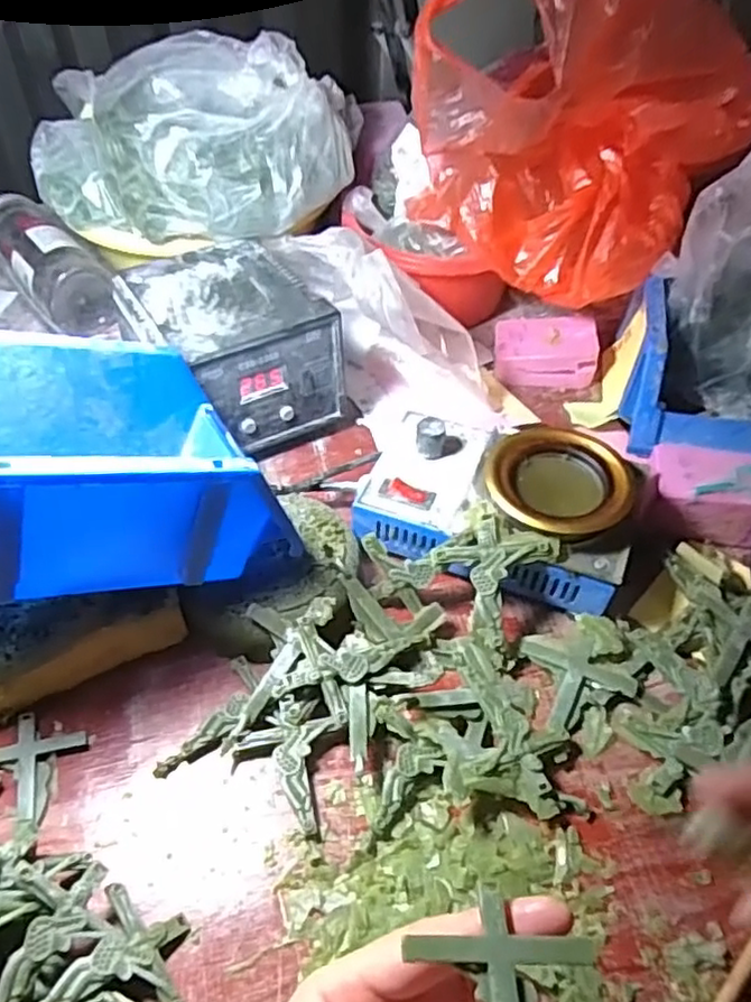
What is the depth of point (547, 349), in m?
0.52
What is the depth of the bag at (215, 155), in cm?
50.4
